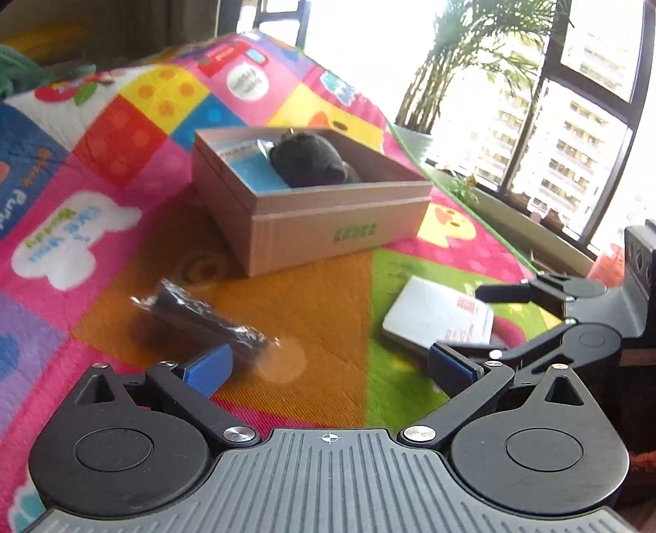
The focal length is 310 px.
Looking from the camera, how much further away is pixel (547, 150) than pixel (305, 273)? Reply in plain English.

Looks like 125.0 centimeters.

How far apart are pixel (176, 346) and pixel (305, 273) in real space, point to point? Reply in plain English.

roughly 11.9 centimeters

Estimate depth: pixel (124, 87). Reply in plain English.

Close to 28.1 centimeters.

